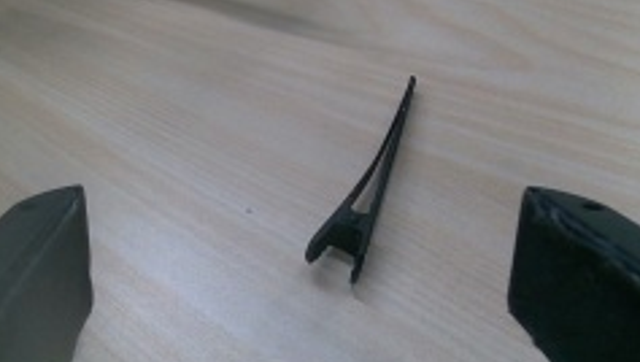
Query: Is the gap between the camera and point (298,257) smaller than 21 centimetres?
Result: Yes
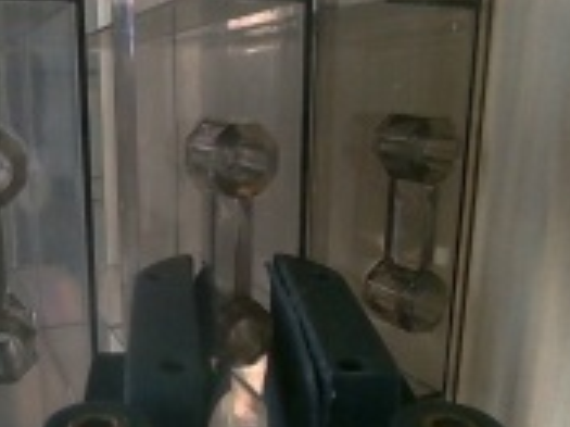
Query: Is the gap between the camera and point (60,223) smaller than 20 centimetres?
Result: Yes
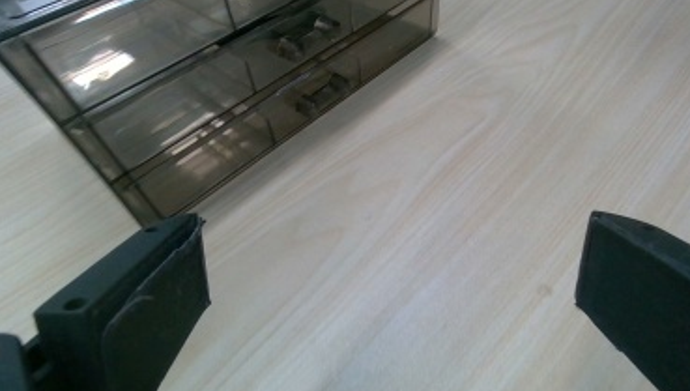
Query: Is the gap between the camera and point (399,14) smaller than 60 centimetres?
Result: Yes
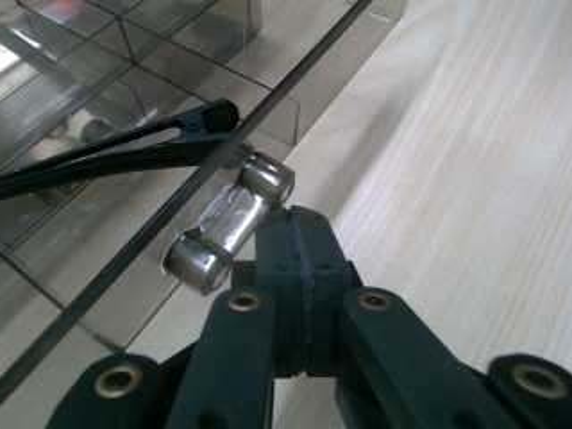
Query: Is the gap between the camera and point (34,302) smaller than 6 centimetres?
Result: No
